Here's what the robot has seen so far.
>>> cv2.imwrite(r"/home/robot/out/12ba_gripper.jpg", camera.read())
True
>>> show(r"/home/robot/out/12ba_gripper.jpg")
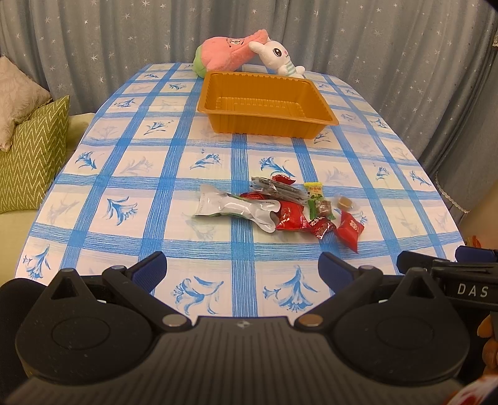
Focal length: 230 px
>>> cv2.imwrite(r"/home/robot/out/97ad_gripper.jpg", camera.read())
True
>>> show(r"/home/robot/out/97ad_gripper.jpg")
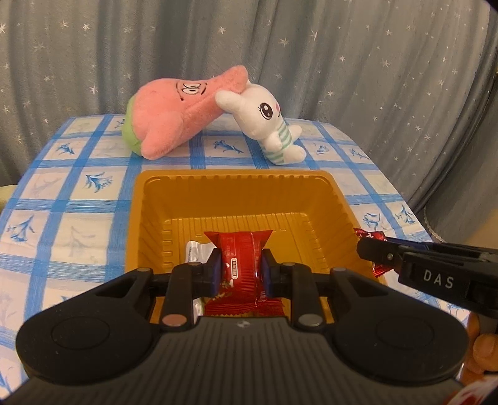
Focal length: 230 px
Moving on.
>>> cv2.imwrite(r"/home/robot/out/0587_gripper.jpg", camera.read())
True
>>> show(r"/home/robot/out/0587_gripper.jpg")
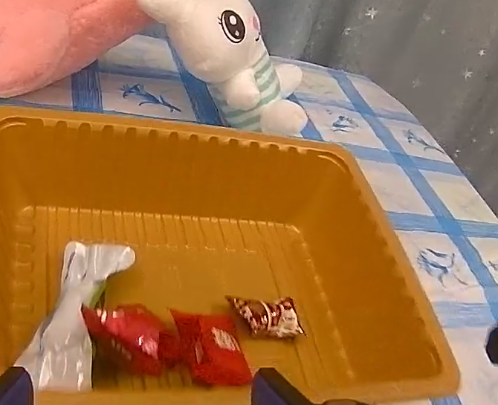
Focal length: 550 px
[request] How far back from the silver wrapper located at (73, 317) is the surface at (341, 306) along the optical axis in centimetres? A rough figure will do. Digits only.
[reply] 10
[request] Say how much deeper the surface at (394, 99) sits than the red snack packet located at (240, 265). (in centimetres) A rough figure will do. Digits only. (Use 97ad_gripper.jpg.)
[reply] 61
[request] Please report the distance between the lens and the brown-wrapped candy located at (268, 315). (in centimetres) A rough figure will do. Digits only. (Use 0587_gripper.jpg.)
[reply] 34
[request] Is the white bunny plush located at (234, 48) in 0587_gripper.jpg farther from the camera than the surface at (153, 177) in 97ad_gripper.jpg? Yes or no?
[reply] Yes.
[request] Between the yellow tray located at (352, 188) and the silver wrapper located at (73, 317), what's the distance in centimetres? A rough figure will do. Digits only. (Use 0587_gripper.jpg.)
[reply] 22
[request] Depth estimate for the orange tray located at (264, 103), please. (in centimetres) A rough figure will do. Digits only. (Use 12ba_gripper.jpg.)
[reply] 54
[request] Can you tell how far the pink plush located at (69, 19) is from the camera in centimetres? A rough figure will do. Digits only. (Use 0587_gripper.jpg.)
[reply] 43
